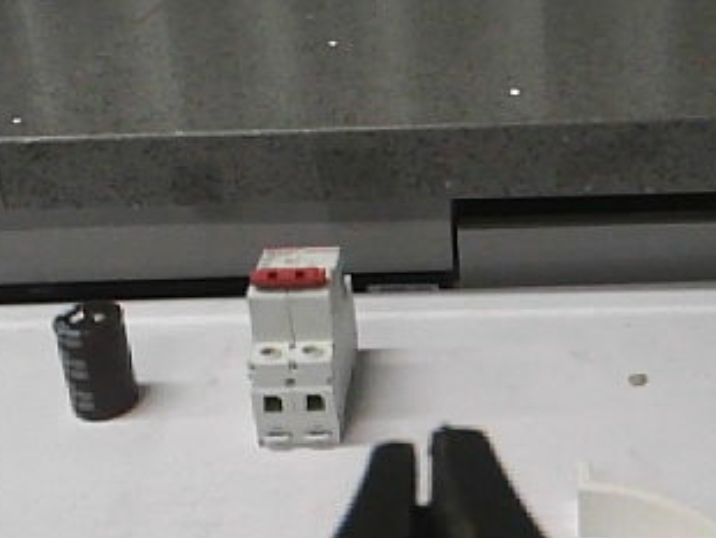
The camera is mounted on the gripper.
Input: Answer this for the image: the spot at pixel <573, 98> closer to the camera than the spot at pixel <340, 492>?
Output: No
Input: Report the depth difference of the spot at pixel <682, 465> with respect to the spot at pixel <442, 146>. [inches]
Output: -3.8 inches
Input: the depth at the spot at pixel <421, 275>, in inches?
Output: 24.0 inches
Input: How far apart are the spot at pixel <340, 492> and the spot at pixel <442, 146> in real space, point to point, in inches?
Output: 7.1 inches
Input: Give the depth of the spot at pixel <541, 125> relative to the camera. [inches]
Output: 21.3 inches
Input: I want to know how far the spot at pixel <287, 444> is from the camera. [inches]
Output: 19.3 inches
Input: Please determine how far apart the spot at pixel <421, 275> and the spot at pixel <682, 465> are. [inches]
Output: 7.8 inches
